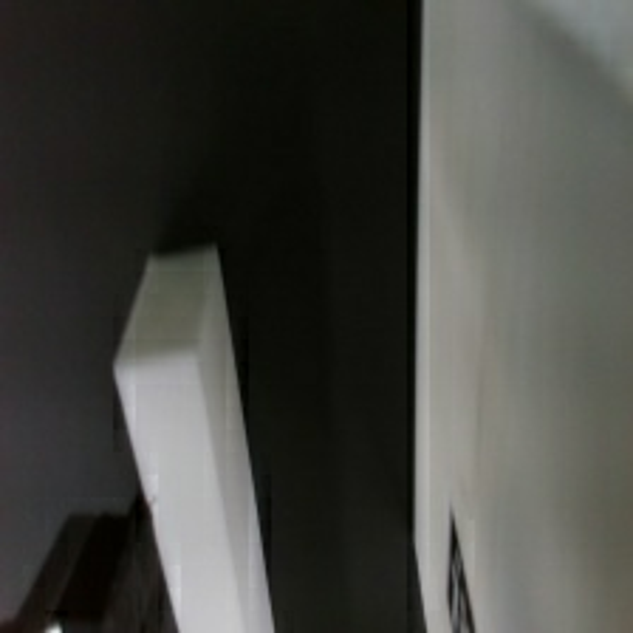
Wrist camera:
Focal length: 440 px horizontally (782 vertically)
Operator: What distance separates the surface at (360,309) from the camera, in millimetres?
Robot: 141
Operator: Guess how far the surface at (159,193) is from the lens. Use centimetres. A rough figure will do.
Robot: 13
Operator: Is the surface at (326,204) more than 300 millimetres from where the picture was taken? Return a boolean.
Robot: false
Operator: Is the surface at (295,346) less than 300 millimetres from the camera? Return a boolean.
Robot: true
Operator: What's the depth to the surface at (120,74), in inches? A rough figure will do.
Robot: 5
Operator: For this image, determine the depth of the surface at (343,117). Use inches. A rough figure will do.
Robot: 5
